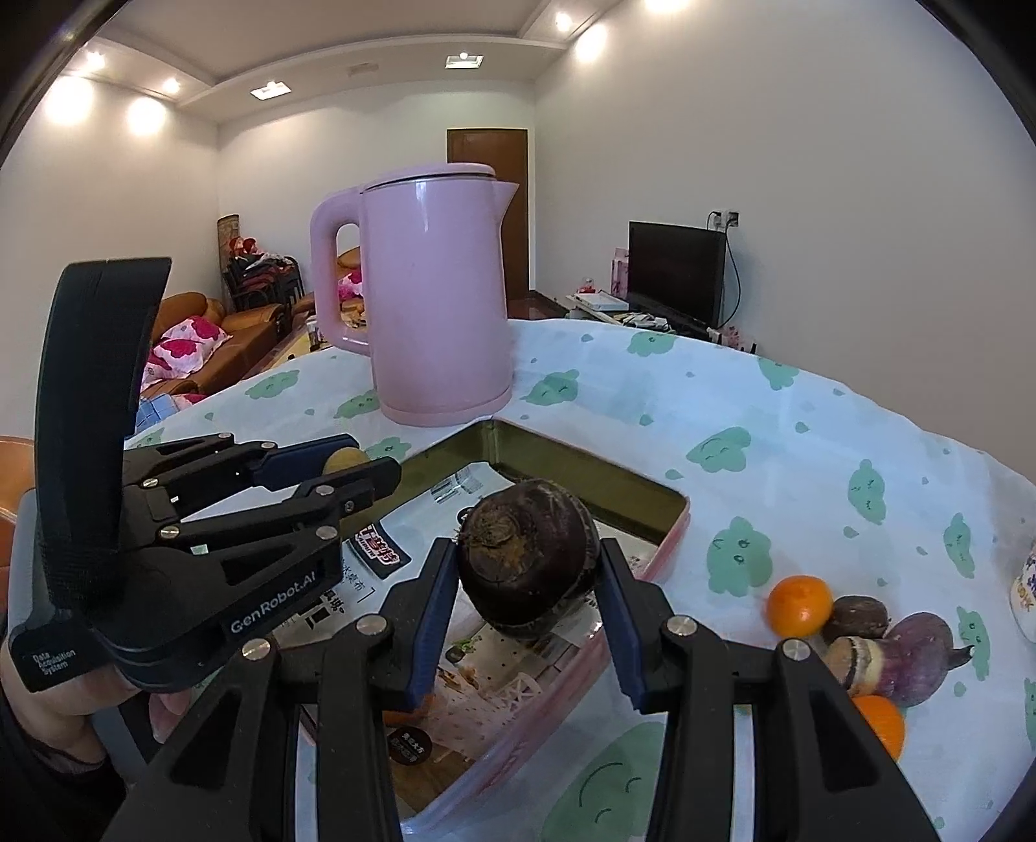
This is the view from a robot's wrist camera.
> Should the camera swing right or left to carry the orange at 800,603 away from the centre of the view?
left
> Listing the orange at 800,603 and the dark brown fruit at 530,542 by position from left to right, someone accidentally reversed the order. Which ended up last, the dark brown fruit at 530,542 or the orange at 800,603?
the dark brown fruit
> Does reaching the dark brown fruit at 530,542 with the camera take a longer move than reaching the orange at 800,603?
no
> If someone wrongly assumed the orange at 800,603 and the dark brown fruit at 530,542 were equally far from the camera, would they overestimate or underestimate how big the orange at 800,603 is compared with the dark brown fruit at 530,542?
underestimate
